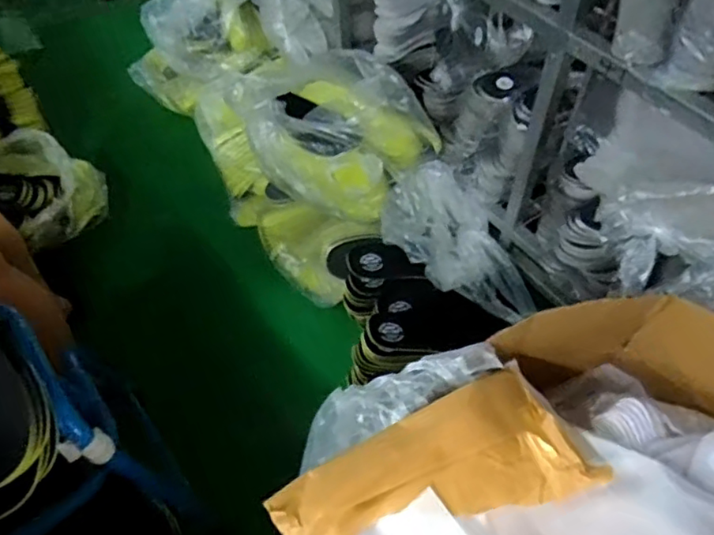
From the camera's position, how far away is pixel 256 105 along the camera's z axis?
3.453 feet

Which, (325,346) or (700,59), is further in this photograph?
(325,346)

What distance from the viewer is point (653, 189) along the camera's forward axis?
0.728 metres

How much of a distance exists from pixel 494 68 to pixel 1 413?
0.834m

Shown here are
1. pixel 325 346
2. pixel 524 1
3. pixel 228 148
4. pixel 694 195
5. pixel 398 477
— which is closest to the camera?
pixel 398 477

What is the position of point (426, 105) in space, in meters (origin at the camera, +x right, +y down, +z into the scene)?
(0.134, -0.313, 1.145)

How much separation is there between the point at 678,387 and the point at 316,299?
0.652 metres

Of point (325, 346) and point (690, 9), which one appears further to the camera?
point (325, 346)

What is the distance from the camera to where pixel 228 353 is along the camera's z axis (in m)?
1.211

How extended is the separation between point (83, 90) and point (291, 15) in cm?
77.8

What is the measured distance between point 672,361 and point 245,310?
782 millimetres

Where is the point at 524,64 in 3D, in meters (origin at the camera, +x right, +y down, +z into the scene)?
(0.274, -0.334, 0.981)

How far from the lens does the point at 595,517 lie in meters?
0.598

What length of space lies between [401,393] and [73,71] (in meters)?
1.535

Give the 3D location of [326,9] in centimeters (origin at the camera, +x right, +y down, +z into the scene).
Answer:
(-6.1, -51.4, 117.3)

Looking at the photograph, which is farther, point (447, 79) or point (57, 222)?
point (57, 222)

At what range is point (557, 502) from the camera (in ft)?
1.972

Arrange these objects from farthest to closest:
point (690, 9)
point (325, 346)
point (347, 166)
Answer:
point (325, 346) → point (347, 166) → point (690, 9)

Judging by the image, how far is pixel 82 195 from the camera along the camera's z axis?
1246mm

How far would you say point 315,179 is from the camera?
1076mm

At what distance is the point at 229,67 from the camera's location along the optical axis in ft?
4.503

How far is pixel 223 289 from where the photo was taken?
4.037 ft

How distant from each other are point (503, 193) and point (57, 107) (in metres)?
1.267
